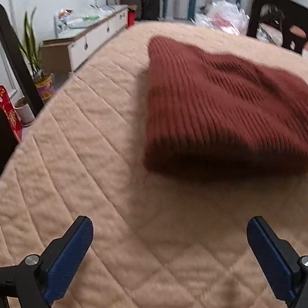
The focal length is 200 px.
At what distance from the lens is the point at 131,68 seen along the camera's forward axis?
0.27m

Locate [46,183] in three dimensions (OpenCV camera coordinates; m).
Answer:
(-0.086, 0.023, 0.146)

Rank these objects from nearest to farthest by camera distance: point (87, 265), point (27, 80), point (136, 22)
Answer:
1. point (87, 265)
2. point (27, 80)
3. point (136, 22)

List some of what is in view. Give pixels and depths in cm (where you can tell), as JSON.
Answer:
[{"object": "red box", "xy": [7, 113]}, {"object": "quilted table", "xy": [113, 197], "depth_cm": 14.3}]

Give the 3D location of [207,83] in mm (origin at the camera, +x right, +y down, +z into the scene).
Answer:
(43, -59, 157)

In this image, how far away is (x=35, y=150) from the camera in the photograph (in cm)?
16.7

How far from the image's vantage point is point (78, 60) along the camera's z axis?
4.916ft

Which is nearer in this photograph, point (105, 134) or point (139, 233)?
point (139, 233)

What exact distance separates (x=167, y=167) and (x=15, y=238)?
0.13 meters

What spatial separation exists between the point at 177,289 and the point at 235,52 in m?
0.42

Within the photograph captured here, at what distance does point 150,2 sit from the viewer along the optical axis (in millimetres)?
2911

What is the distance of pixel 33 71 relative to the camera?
1.24 m

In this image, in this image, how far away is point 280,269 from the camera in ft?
0.20

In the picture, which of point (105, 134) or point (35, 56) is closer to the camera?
point (105, 134)

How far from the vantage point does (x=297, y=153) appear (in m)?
0.12

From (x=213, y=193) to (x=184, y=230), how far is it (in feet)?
0.12

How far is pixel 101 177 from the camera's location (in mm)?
153

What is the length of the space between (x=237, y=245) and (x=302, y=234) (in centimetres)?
6.2
